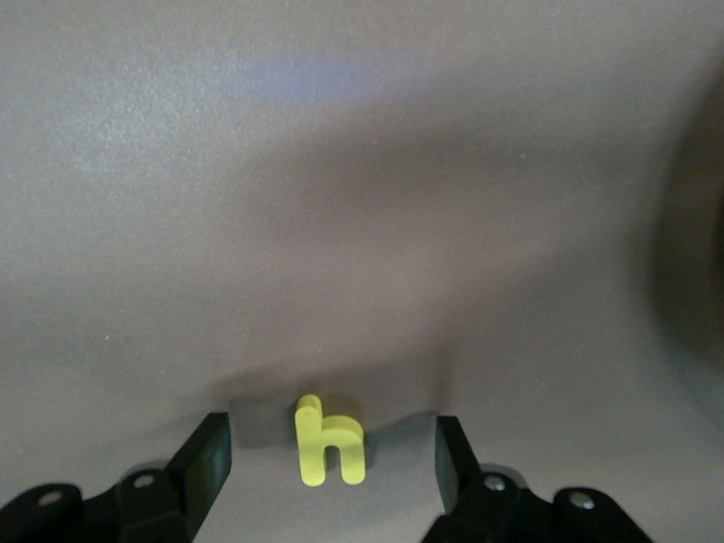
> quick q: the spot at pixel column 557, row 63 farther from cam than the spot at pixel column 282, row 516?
no
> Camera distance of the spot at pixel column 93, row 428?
Looks like 16.0 cm.
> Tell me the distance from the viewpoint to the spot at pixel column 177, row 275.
Its depth is about 14.3 cm.
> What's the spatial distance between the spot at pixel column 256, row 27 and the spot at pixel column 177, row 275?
It comes to 7.9 cm.
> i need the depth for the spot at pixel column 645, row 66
12.4 cm from the camera.
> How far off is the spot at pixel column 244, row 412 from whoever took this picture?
About 15.8 cm from the camera.
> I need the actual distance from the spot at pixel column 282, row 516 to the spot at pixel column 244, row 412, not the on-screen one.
4.9 cm or so.
